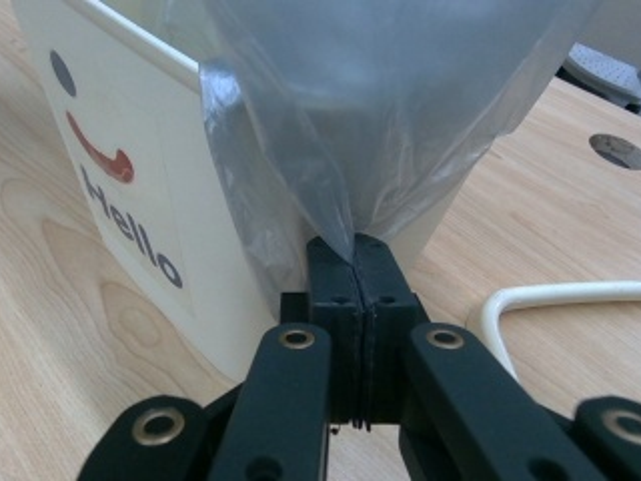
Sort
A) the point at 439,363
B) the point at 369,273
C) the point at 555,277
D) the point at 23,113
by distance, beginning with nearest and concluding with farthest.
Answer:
the point at 439,363 → the point at 369,273 → the point at 555,277 → the point at 23,113

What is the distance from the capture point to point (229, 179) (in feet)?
0.304

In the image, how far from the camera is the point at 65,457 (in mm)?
159

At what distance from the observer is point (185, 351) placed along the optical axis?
0.194 metres

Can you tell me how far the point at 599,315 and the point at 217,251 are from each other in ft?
0.748

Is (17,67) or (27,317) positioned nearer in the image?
(27,317)

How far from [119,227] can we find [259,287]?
0.101 metres

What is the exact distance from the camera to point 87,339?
0.190 m

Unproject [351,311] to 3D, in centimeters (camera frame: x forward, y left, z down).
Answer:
(8.0, -0.6, 1.3)

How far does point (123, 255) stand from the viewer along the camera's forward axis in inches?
8.12

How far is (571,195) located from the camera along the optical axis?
321 millimetres

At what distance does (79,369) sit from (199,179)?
13.0cm

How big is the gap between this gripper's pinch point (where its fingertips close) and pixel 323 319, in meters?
0.034

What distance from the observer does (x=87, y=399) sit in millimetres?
174

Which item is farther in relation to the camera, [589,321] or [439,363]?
[589,321]

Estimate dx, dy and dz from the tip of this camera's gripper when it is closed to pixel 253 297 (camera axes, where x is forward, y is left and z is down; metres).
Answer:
(0.014, 0.025, 0.010)

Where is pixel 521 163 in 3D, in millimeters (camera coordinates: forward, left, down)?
(339, -154, -59)

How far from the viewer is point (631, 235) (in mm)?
301

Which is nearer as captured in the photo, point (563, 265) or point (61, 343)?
point (61, 343)

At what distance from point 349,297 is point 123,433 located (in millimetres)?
44

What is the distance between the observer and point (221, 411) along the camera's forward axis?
0.061 metres

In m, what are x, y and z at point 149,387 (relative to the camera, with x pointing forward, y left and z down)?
(0.181, 0.073, 0.062)

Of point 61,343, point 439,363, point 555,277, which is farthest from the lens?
point 555,277

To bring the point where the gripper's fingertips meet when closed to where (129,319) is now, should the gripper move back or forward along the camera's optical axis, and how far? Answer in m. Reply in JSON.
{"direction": "forward", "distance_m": 0.087}

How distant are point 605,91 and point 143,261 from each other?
6.576ft

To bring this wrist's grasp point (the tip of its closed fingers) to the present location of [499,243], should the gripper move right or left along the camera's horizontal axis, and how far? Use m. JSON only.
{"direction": "right", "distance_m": 0.107}

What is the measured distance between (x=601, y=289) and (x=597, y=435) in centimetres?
22.6
